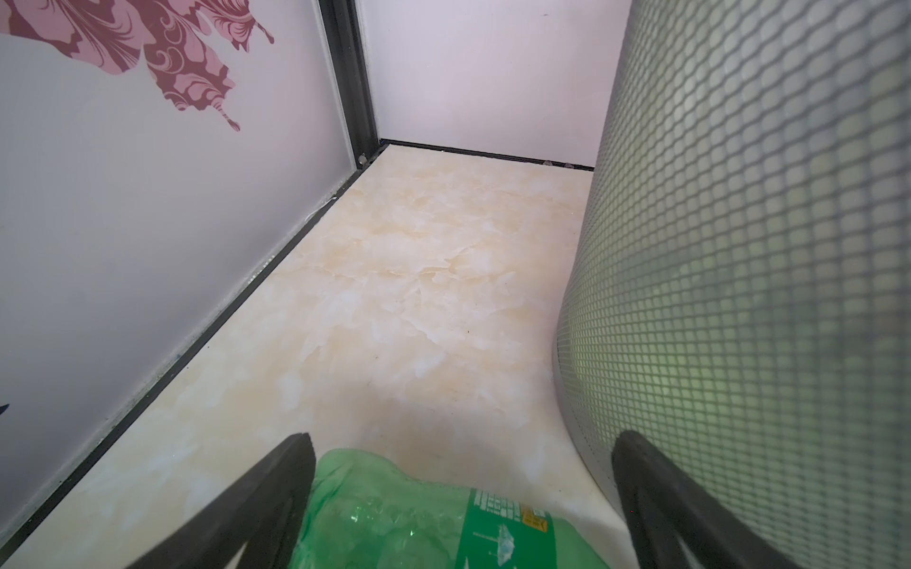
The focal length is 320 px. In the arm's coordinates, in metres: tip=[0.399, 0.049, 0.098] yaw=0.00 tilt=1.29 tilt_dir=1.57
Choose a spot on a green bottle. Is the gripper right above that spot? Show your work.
Green bottle: at (394, 517)
Spot straight below the gripper: (457, 491)
Error right in the picture ≈ -0.022 m
Error up in the picture ≈ -0.008 m
Picture right, in the arm's axes = (cos(yaw), sin(yaw)) = (cos(0.00), sin(0.00)) = (1.000, 0.000)
Picture up, in the arm's axes = (-sin(yaw), cos(yaw)) = (0.000, 1.000)
Move = error right × picture right + error up × picture up = -0.022 × (1.000, 0.000) + (-0.008) × (0.000, 1.000) = (-0.022, -0.008) m
Target = tip + move = (0.399, 0.049) + (-0.022, -0.008) = (0.377, 0.041) m
Distance to move = √((-0.022)² + (-0.008)²) = 0.023 m
Lined up (within 0.02 m)? 0.023 ≥ 0.02, so no
